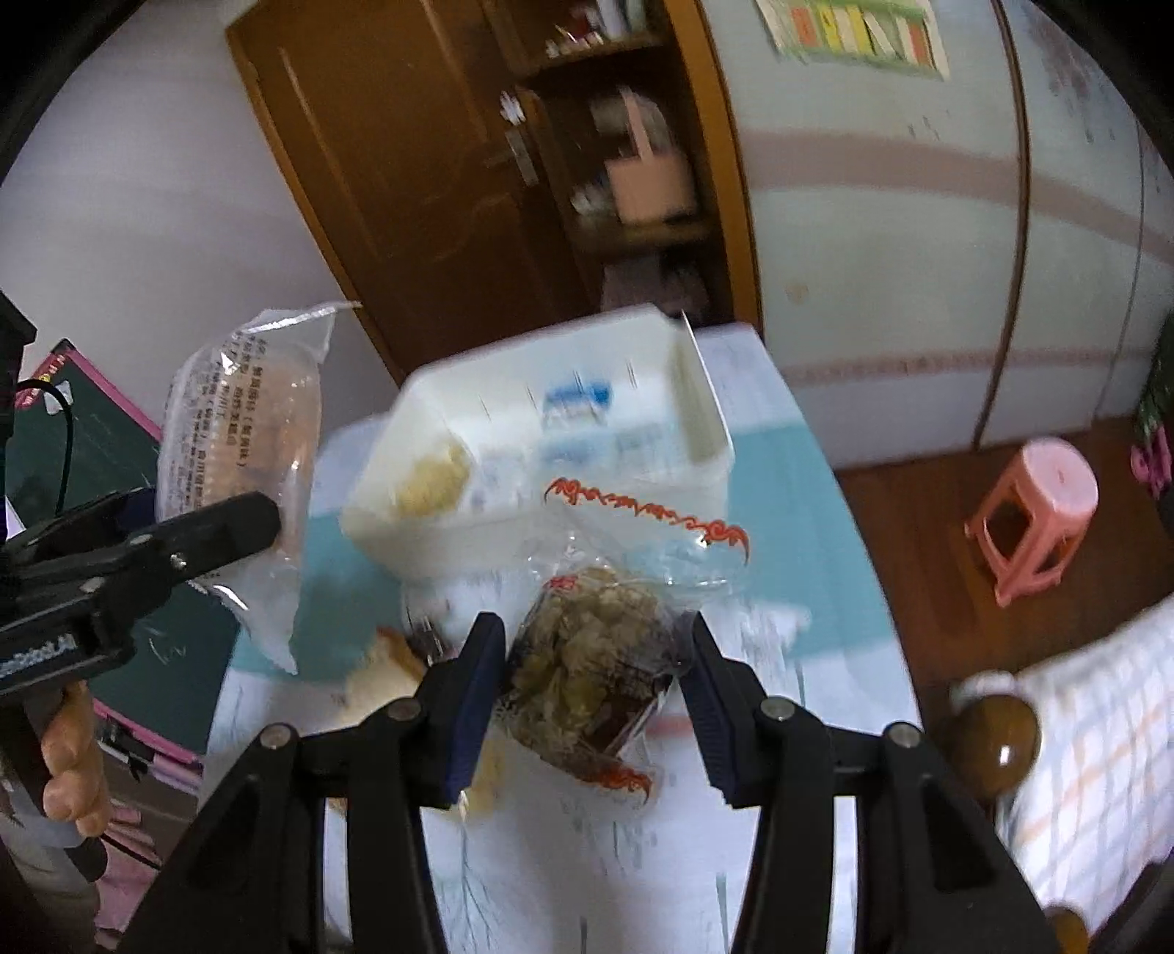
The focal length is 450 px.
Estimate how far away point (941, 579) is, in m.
0.837
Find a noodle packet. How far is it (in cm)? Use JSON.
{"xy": [243, 434], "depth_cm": 10.9}
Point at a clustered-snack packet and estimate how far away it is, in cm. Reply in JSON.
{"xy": [595, 654], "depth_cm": 10.2}
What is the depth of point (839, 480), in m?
1.111
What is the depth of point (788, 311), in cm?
79.7
